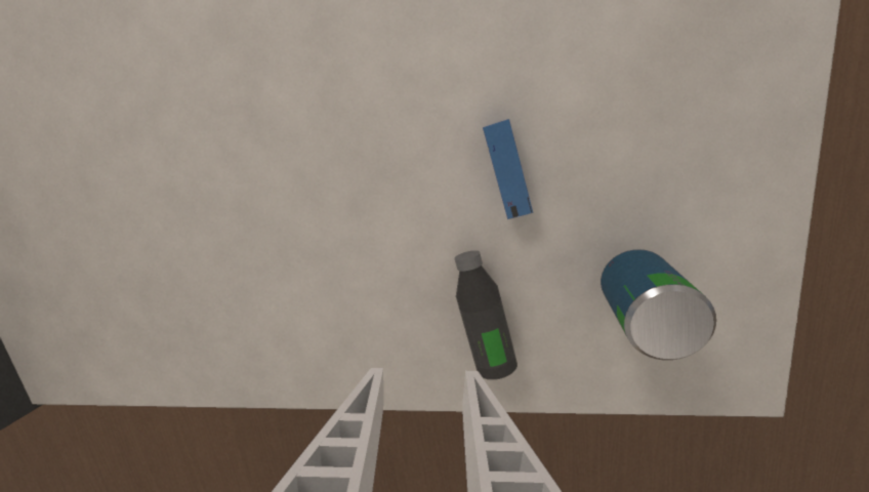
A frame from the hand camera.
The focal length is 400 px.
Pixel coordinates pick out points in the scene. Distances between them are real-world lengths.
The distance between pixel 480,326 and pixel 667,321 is 18 cm.
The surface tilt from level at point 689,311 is 0 deg.
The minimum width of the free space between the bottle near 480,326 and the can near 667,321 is 11 cm.
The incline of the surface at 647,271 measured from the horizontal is 90 deg.
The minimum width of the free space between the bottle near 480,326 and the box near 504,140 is 5 cm.
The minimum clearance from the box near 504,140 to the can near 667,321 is 11 cm.
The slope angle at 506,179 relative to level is 0 deg.
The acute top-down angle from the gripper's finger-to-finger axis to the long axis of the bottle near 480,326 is 72 deg.
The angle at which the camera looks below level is 70 deg.
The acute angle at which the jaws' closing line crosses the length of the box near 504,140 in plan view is 70 deg.
